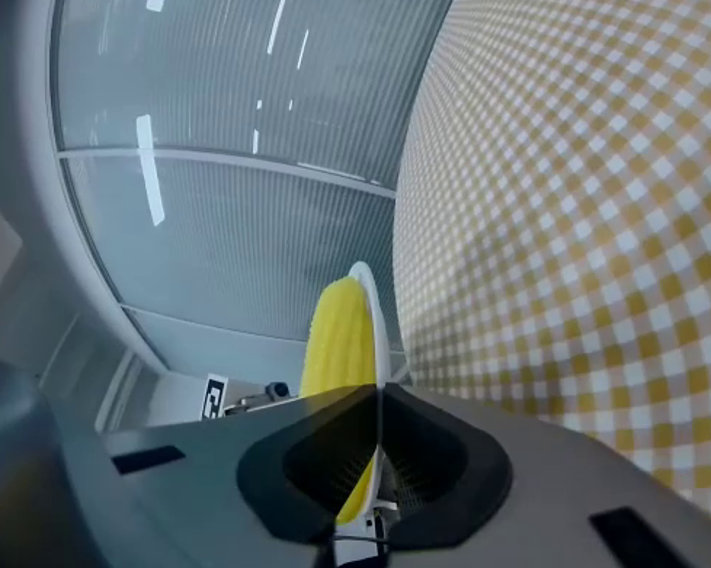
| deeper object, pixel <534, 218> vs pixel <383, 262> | pixel <383, 262> |
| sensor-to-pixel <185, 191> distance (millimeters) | 774 |
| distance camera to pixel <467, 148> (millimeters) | 214 |
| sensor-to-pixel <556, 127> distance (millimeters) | 99 |
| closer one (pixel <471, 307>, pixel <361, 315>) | pixel <361, 315> |
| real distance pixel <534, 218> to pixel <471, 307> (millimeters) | 94 |
